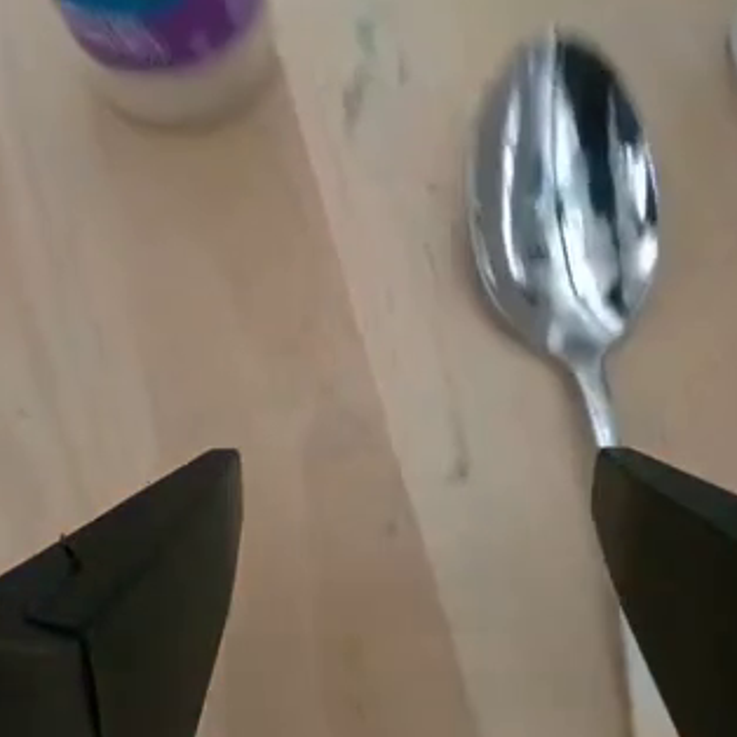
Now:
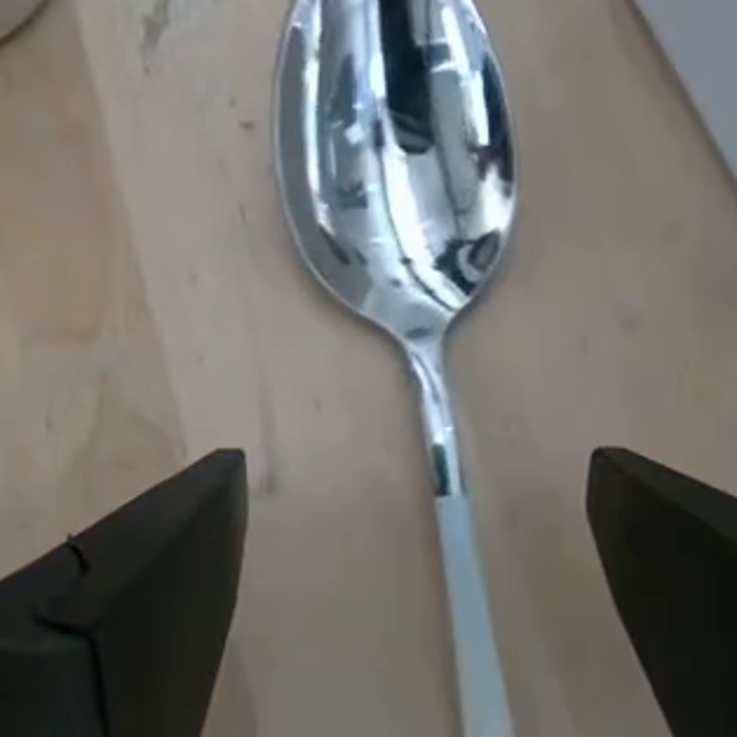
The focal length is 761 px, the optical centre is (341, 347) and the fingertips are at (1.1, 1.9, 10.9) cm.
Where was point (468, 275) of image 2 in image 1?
[627, 312]
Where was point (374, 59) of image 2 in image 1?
[558, 149]
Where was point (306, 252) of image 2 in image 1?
[494, 293]
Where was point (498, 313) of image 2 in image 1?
[644, 345]
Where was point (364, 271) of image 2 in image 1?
[548, 310]
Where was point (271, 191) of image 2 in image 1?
[457, 241]
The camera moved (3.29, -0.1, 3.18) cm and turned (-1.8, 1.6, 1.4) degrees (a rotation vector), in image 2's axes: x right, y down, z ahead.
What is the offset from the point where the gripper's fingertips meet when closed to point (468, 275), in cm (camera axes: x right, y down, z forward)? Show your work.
In image 1: (627, 312)
Lens distortion: small
Without the rotation = (627, 312) rotated by (1.8, -1.6, -1.4) degrees = (602, 282)
Parallax in x = 602 - 468 = 134 px
Pixels from centre = 602 - 341 = 261 px
Depth = (focal length · move right - pixels from centre · move ahead) / parallax = (761 · 3.29 - 261 · 3.18) / 134 = (2503.69 - 829.98) / 134 = 1673.71 / 134 = 12.5 cm
Right of the camera = (x - centre x) · depth / focal length = (468 - 341) · 12.5 / 761 = 2.1 cm
Down from the camera = (y - centre y) · depth / focal length = (275 - 347) · 12.5 / 761 = -1.2 cm
From the fingertips = (right, down, depth) - fingertips = (2.1, -1.2, 12.5) - (1.1, 1.9, 10.9) = (1.0, -3.1, 1.6) cm
Would closing now pinch that exact spot? no
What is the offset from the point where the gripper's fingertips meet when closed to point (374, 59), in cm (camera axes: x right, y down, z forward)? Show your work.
In image 1: (558, 149)
Lens distortion: small
Without the rotation = (558, 149) rotated by (1.8, -1.6, -1.4) degrees = (532, 120)
Parallax in x = 532 - 374 = 158 px
Pixels from centre = 532 - 341 = 191 px
Depth = (focal length · move right - pixels from centre · move ahead) / parallax = (761 · 3.29 - 191 · 3.18) / 158 = (2503.69 - 607.38) / 158 = 1896.31 / 158 = 12.0 cm
Right of the camera = (x - centre x) · depth / focal length = (374 - 341) · 12.0 / 761 = 0.5 cm
Down from the camera = (y - centre y) · depth / focal length = (59 - 347) · 12.0 / 761 = -4.5 cm
From the fingertips = (right, down, depth) - fingertips = (0.5, -4.5, 12.0) - (1.1, 1.9, 10.9) = (-0.6, -6.4, 1.1) cm
Would closing now pinch that exact spot? no
